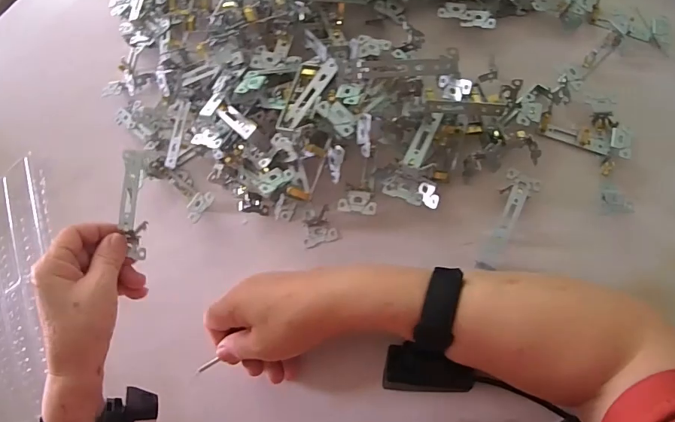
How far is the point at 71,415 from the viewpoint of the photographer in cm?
28.6

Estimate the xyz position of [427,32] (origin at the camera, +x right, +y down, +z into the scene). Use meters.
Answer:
(0.091, -0.171, 0.423)

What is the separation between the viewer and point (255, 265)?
0.430 metres

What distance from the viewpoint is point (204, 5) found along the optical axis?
47.1 cm

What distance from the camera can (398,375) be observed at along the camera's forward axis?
1.112 ft

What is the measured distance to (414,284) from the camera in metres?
0.315

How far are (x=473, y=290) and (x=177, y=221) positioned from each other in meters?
0.306

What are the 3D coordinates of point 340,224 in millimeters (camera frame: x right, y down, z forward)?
(2, 12, 415)

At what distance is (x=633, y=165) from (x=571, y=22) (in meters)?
0.156

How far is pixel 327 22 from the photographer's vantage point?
0.435 meters

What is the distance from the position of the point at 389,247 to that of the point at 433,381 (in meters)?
0.121

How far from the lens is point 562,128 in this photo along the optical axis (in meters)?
0.376

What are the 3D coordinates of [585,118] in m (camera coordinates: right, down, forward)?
(0.228, -0.081, 0.375)

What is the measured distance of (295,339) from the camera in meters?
0.326

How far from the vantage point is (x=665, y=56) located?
0.361m
